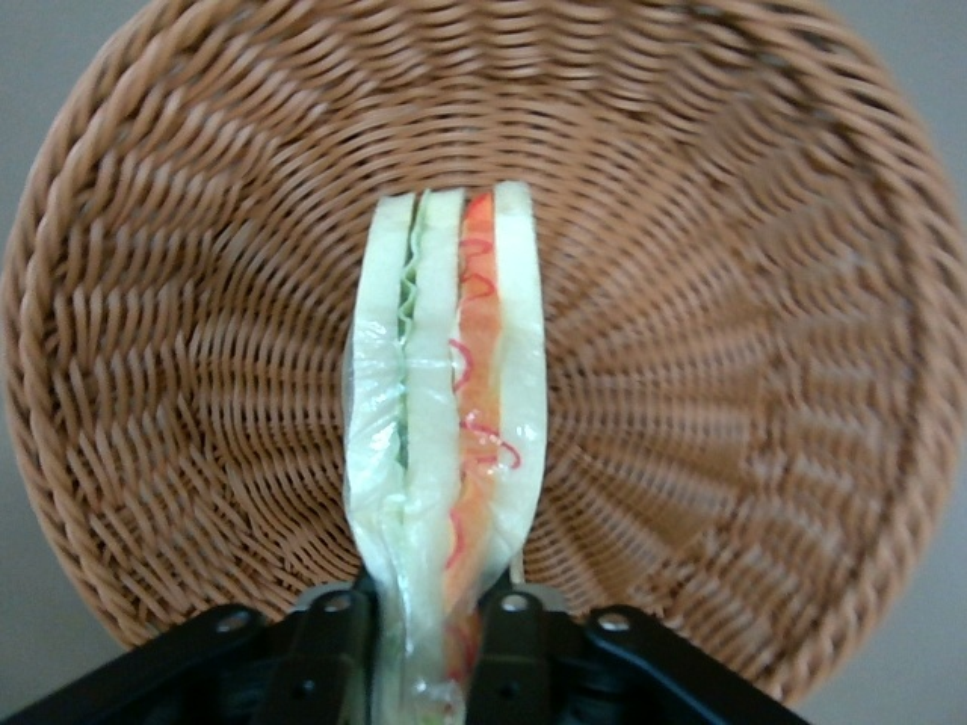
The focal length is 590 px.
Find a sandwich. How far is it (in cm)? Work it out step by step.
Location: (446, 438)
Opposite edges: (345, 453), (544, 453)
Size in pixels = 544 - 345 = 199 px
Actual size ~ 4.7 cm
Depth = focal length * actual size / size in pixels = 590 * 4.7 / 199 = 13.9 cm
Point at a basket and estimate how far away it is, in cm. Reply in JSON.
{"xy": [727, 302], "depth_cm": 20.8}
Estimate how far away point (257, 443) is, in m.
0.22
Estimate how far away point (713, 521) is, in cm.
22.9
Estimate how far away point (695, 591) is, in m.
0.23
